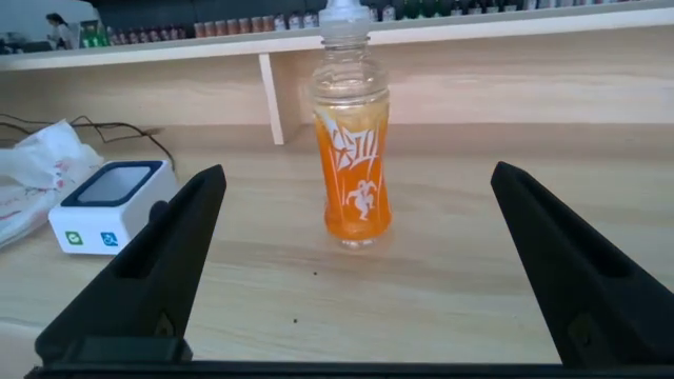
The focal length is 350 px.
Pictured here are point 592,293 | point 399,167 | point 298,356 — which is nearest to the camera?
point 592,293

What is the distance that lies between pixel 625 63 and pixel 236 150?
58.7 centimetres

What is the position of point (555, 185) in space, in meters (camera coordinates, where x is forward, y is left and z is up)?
(0.392, -0.253, 0.006)

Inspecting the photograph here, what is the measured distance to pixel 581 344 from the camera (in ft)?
0.259

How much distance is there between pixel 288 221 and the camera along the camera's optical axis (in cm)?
38.2

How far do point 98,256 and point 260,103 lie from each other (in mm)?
389

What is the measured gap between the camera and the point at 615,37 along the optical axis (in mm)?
459

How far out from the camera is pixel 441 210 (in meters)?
0.373

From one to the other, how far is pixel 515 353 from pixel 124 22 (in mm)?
2822

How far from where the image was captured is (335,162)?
293mm

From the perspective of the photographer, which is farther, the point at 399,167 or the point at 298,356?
the point at 399,167

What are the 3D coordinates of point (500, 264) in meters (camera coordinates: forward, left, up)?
(0.296, -0.143, -0.064)

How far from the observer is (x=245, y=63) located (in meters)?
0.613

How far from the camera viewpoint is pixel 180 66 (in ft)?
2.176

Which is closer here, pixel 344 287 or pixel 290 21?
pixel 344 287

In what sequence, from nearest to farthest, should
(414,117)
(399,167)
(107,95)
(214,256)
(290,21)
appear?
(214,256)
(399,167)
(414,117)
(107,95)
(290,21)

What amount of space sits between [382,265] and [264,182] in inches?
8.67

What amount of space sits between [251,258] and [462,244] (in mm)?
203

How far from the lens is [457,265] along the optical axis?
11.87 inches

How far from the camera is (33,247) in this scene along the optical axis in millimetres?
393

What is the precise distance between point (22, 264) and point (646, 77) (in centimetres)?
81.4

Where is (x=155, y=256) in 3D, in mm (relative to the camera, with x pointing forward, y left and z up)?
(87, 46, -17)

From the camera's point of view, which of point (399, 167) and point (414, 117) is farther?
point (414, 117)
